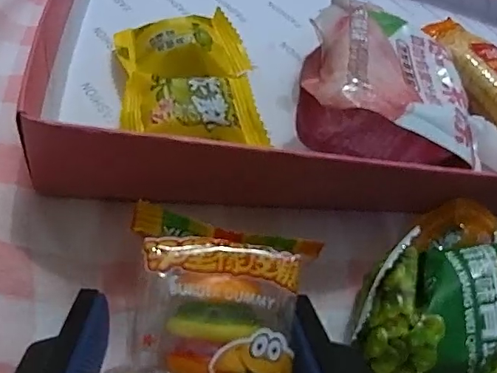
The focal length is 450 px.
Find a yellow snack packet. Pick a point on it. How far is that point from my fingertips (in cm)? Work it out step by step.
Where the fingertips would meet: at (189, 307), depth ≈ 13.1 cm
Yellow snack packet: at (186, 46), depth ≈ 15.1 cm
Ahead = object depth − fingertip depth = 15.1 − 13.1 = 2.0 cm
Right of the fingertips ≈ -0.1 cm
Down from the fingertips ≈ -8.4 cm
Total distance = √(ahead² + right² + down²) = √(2.0² + (-0.1)² + (-8.4)²) = 8.6 cm
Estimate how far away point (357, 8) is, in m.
0.152
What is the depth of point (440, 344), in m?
0.090
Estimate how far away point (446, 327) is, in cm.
9.1
